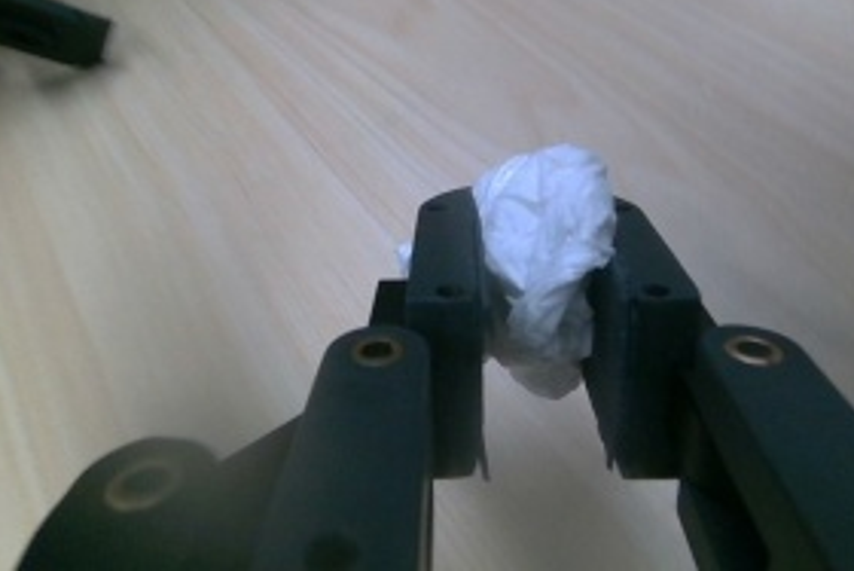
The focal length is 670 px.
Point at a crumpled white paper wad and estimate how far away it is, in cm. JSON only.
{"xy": [544, 251], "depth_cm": 9.1}
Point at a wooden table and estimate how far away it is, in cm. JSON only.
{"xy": [764, 22], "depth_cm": 21.1}
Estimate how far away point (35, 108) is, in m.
0.257
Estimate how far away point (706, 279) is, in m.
0.162
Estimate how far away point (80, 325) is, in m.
0.189
